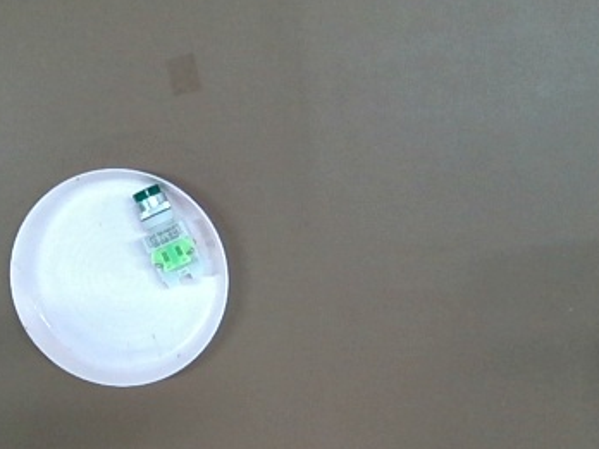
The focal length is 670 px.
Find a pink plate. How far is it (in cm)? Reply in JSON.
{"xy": [66, 315], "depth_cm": 58.3}
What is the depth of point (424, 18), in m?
0.527
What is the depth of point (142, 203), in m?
0.542
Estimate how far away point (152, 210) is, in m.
0.542
